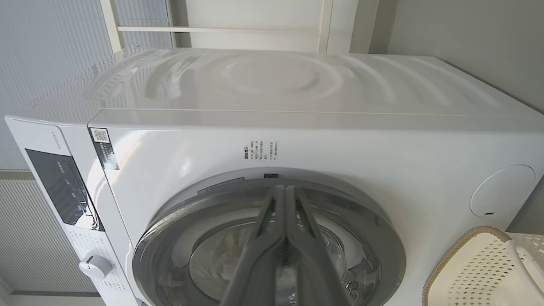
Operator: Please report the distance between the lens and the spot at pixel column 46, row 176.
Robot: 38.0 centimeters
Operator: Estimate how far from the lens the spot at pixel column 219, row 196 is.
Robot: 35.9 centimeters
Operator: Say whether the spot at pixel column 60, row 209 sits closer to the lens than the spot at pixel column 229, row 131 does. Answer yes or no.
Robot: No
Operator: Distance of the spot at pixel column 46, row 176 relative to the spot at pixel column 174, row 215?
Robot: 19.1 centimeters
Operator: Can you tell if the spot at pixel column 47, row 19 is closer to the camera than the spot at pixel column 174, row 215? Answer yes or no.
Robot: No
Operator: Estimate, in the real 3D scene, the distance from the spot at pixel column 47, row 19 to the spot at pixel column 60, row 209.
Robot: 87.0 centimeters
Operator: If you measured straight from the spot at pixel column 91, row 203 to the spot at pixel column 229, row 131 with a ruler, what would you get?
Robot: 23.6 centimeters
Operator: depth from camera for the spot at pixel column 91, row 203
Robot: 40.1 centimeters
